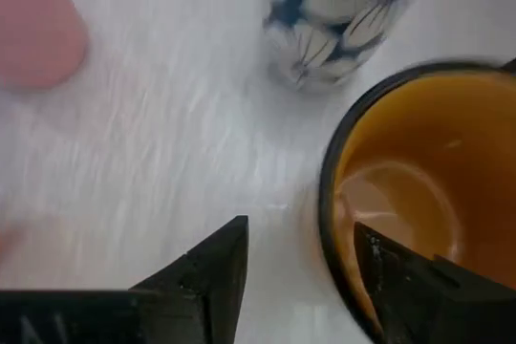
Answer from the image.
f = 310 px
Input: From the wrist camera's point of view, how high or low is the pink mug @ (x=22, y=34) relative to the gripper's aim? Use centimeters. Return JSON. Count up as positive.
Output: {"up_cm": 6.8}
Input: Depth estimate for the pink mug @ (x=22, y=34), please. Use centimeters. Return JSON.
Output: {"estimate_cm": 16.1}
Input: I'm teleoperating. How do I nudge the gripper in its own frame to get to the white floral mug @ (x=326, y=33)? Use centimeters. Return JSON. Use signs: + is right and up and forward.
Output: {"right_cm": 1.7, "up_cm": 6.6, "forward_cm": 6.5}
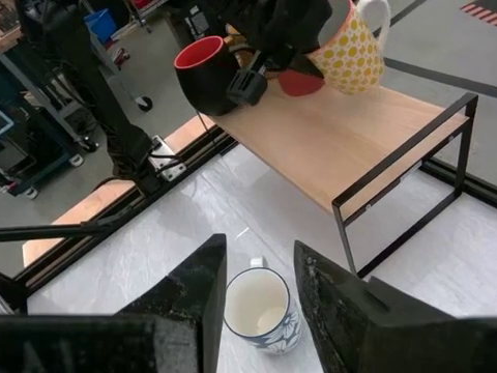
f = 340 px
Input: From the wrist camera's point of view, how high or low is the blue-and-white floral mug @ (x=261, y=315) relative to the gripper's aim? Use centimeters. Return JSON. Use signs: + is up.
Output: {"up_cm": -21.3}
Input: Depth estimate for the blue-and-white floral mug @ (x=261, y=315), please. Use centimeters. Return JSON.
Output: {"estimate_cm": 38.0}
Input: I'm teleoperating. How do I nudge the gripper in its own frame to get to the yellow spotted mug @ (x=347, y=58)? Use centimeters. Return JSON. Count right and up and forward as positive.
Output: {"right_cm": 14.1, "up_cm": 6.1, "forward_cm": 34.5}
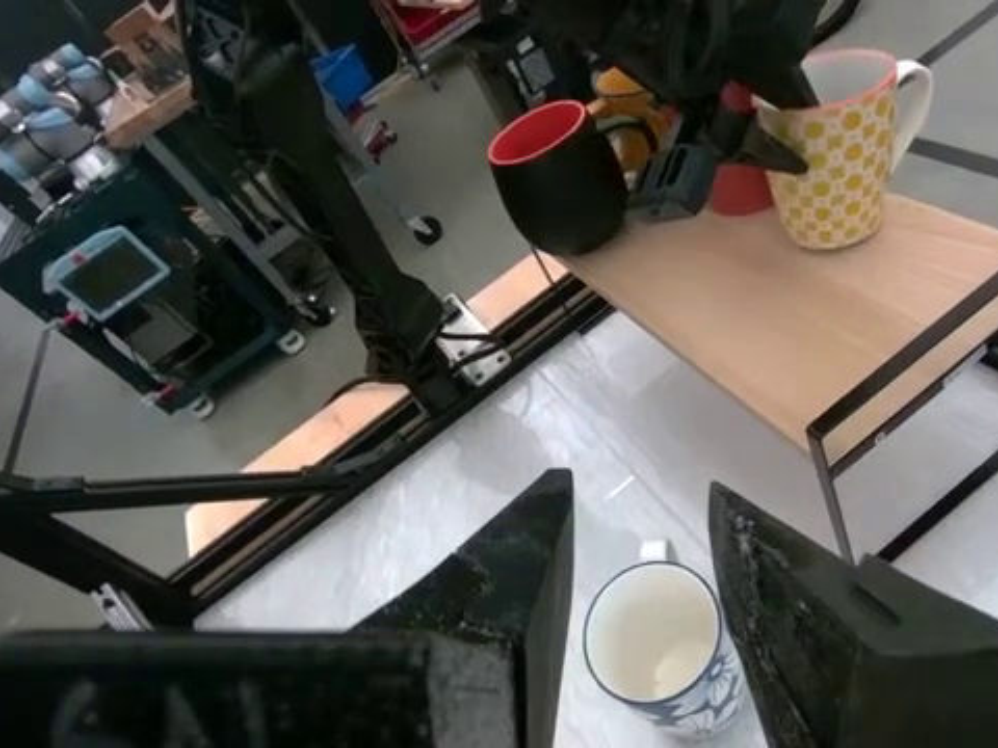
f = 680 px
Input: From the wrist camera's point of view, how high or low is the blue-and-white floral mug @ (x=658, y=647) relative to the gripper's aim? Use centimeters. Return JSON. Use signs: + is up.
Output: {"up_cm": -22.3}
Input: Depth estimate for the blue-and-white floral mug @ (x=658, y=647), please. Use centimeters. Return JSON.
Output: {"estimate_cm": 38.4}
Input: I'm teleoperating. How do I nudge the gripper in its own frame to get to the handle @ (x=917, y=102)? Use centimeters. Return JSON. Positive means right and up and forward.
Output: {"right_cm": 21.1, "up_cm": 7.1, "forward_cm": 36.3}
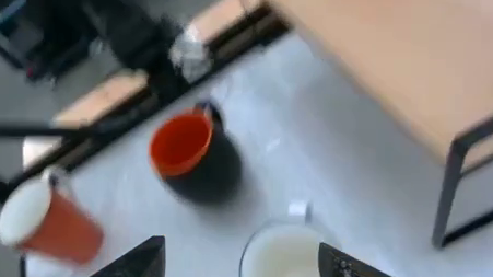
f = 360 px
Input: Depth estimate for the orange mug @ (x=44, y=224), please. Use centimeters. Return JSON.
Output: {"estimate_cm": 43.7}
